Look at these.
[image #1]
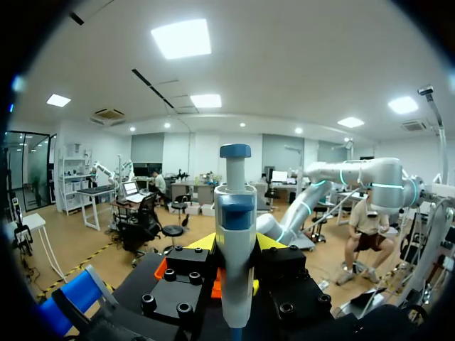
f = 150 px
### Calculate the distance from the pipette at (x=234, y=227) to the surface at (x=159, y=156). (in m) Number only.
5.95

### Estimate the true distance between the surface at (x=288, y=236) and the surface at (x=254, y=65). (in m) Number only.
2.07

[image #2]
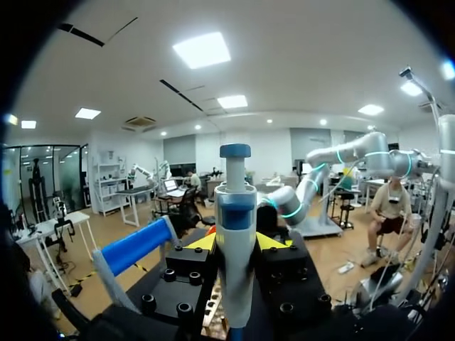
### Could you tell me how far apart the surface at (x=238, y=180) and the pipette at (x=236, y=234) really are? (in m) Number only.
0.03

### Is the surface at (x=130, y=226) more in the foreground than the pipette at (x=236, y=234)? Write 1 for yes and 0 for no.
0

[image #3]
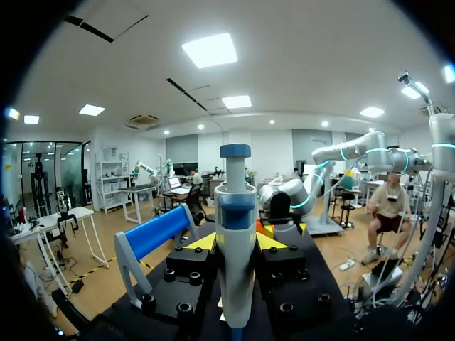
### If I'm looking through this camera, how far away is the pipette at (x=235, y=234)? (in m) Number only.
0.08

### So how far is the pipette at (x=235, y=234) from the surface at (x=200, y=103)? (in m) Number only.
3.61

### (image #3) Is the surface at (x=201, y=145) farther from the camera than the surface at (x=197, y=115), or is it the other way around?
surface at (x=201, y=145)

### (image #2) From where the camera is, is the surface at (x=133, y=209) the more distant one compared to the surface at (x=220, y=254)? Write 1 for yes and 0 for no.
1

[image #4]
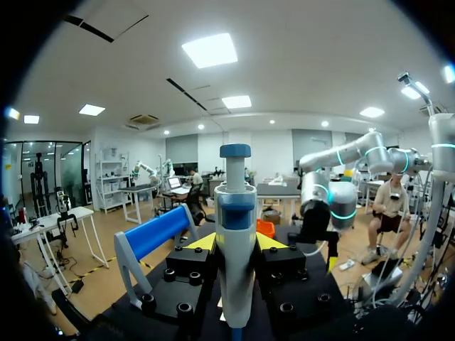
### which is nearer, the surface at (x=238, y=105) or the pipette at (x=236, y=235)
pipette at (x=236, y=235)

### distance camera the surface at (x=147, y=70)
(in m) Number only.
1.48

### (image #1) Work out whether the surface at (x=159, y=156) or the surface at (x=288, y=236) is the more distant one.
surface at (x=159, y=156)

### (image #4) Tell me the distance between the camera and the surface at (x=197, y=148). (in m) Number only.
5.88

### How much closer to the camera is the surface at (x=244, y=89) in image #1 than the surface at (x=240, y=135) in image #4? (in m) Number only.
3.12

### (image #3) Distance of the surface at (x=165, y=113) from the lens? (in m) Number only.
3.39

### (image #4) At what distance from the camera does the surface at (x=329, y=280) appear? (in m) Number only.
0.37

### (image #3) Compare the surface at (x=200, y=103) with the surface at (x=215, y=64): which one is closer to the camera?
surface at (x=215, y=64)

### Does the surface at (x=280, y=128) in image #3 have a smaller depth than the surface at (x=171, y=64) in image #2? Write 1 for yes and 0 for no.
0

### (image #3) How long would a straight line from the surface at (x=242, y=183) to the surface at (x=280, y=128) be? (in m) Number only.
5.68

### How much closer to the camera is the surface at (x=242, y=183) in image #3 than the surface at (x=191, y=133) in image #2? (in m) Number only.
5.42

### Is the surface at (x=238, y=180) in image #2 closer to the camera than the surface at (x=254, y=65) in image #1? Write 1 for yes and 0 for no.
1

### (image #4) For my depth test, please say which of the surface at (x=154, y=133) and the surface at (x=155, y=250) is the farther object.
surface at (x=154, y=133)

